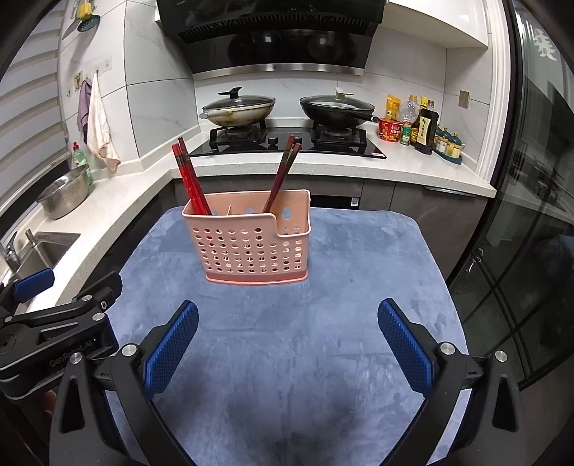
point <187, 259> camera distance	43 centimeters
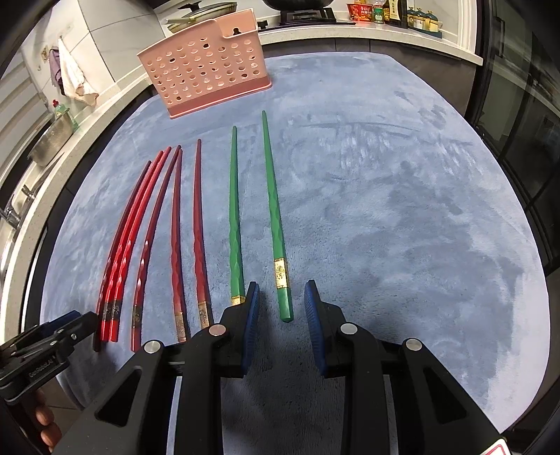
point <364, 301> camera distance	12 centimeters
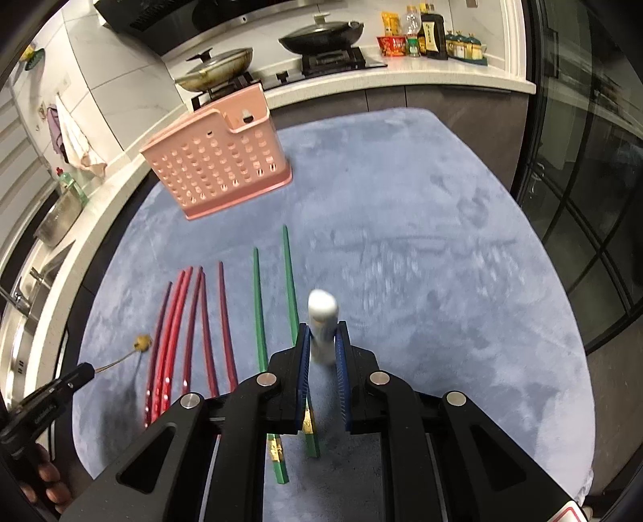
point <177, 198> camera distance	32 centimeters
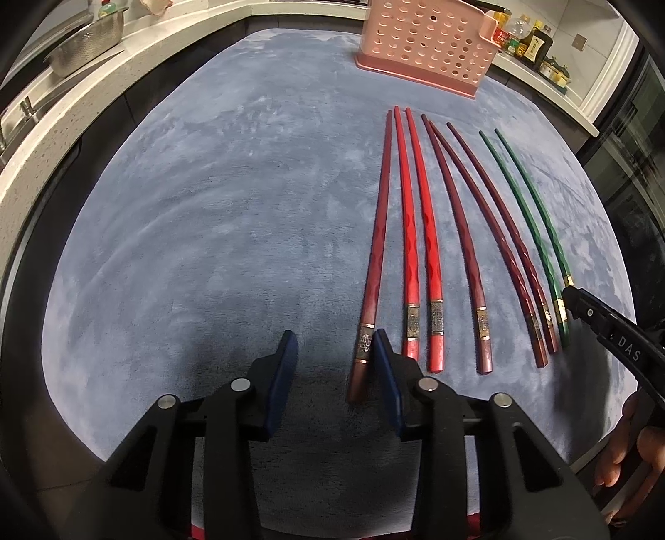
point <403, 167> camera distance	18 centimeters
